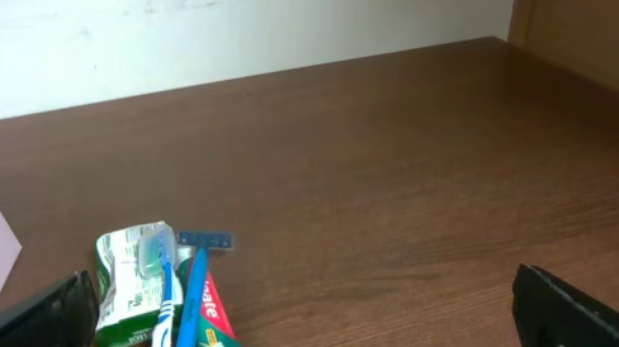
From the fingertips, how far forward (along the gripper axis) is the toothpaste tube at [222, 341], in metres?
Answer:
0.104 m or so.
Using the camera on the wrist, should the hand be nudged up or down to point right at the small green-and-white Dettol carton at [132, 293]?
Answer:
Shift down.
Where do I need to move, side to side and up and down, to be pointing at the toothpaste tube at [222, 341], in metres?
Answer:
About 0.044 m left and 0.143 m down.
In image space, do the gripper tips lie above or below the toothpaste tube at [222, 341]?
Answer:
The gripper tips appear above the toothpaste tube at [222, 341] in the picture.
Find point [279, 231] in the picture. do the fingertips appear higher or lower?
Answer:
In the picture, the fingertips appear lower than point [279, 231].
